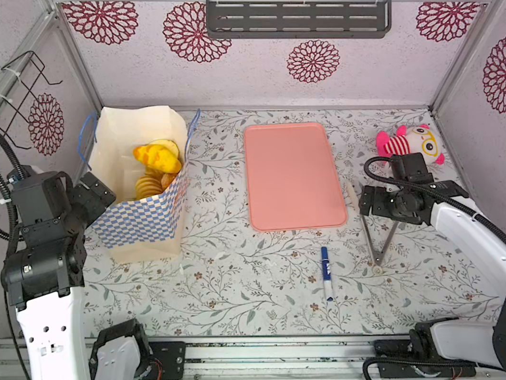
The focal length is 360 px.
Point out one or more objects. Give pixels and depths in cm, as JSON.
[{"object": "black wire rack", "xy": [25, 73], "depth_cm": 82.9}]
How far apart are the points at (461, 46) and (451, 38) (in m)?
0.043
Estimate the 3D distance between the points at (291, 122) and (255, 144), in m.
0.156
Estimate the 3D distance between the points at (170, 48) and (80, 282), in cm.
79.8
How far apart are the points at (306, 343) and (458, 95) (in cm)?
91.5
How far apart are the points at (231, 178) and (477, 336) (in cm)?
68.9
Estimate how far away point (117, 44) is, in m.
1.085
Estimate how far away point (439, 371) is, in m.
0.694
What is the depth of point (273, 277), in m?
0.871
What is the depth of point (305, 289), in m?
0.857
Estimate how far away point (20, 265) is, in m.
0.425
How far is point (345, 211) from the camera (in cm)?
98.0
